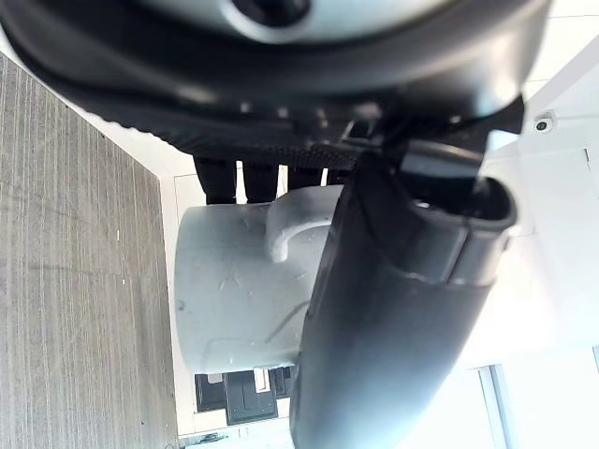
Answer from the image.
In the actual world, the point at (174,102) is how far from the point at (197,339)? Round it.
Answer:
~8 centimetres
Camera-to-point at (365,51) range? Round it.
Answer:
~5 centimetres
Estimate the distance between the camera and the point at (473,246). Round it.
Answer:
~5 centimetres
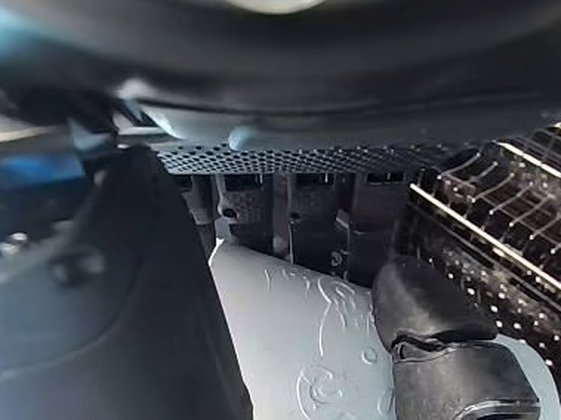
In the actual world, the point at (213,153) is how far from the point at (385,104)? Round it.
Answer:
~4 centimetres
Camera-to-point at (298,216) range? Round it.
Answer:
~12 centimetres
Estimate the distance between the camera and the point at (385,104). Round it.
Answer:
~5 centimetres
